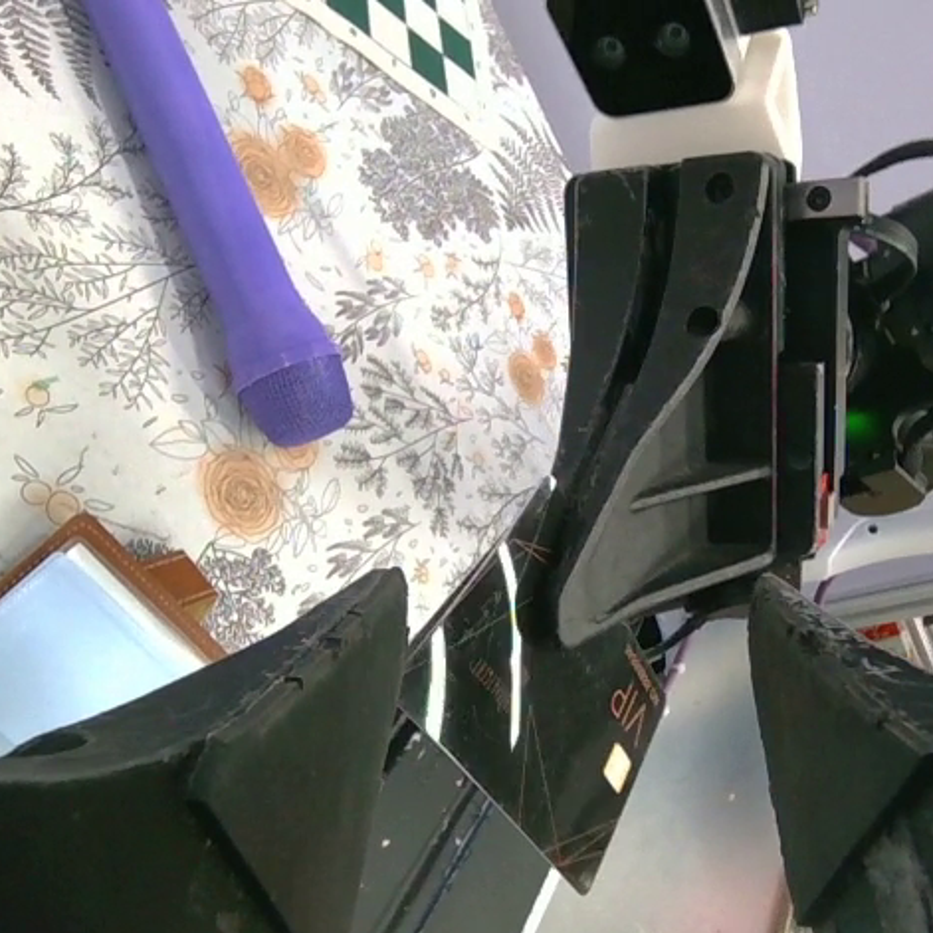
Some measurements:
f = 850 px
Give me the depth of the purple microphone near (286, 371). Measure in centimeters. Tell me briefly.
Looking through the camera, the purple microphone near (286, 371) is about 35.4 centimetres away.
